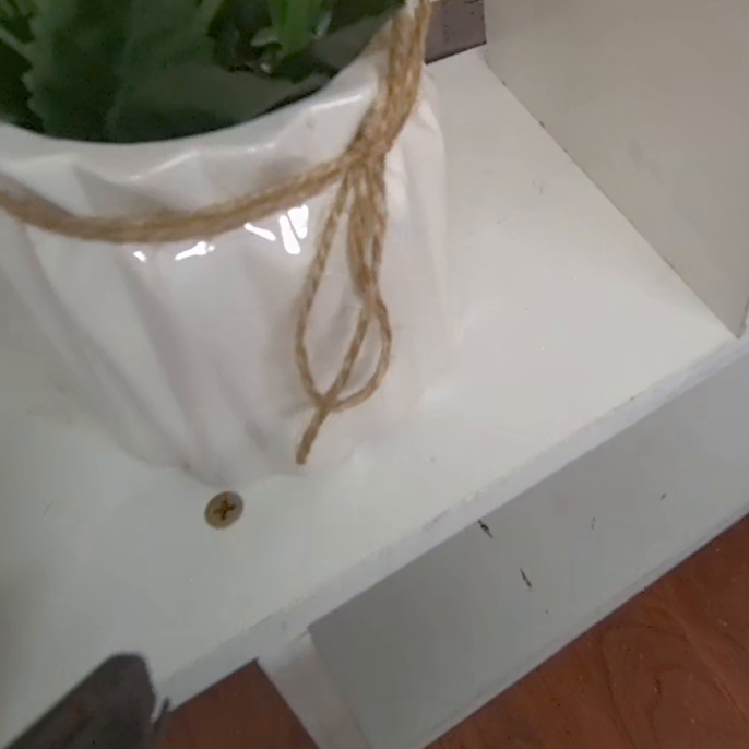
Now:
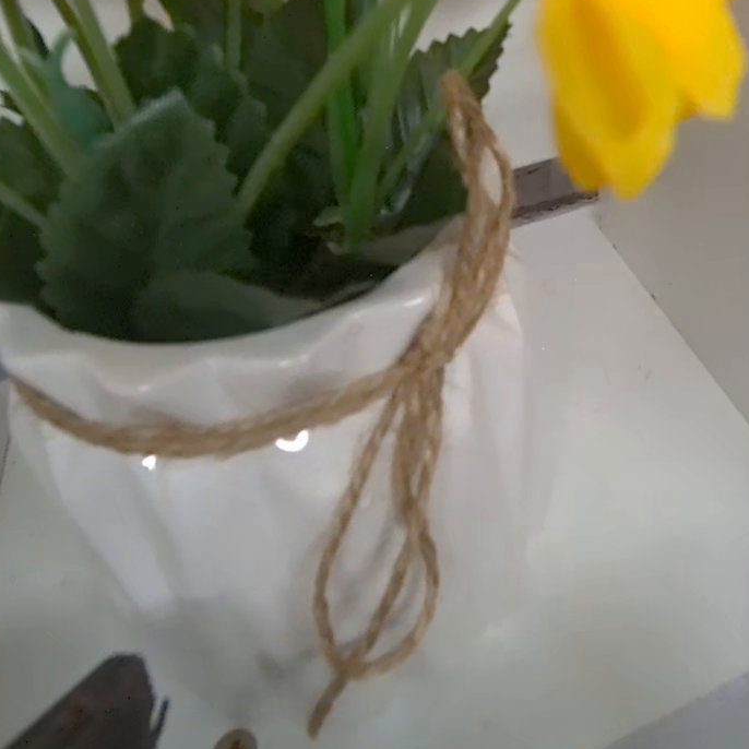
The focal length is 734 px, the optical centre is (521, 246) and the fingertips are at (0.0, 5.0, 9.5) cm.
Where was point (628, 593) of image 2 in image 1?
[539, 354]
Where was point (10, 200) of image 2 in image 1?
out of view
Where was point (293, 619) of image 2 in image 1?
[274, 376]
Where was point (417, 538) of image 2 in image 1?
[372, 302]
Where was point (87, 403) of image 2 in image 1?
[81, 200]
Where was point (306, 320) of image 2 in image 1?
[269, 114]
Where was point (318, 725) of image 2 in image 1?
[304, 457]
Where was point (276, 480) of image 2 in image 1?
[253, 256]
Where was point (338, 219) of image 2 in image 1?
[272, 38]
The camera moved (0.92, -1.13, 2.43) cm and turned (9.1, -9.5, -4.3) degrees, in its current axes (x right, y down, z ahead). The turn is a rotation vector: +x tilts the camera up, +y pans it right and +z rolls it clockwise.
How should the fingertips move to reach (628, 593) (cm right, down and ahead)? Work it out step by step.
In image 1: (539, 354)
Lens distortion: small, but non-square pixels can throw off triangulation
Estimated depth ≈ 15.2 cm
Right of the camera ≈ 2.2 cm
Down from the camera ≈ 6.7 cm
From the fingertips = (right, down, depth) − fingertips = (2.2, 6.7, 15.2) − (0.0, 5.0, 9.5) = (2.2, 1.7, 5.7) cm
Between the fingers? no
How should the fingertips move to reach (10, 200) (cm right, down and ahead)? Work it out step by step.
In image 1: out of view, so can't triangulate
Estimated depth ≈ 10.1 cm
Right of the camera = (x − centre x) × depth ÷ focal length = (10 − 521) × 10.1 ÷ 734 = -7.0 cm
Down from the camera = (y − centre y) × depth ÷ focal length = (200 − 246) × 10.1 ÷ 734 = -0.6 cm
From the fingertips = (right, down, depth) − fingertips = (-7.0, -0.6, 10.1) − (0.0, 5.0, 9.5) = (-7.0, -5.6, 0.6) cm
Between the fingers? no
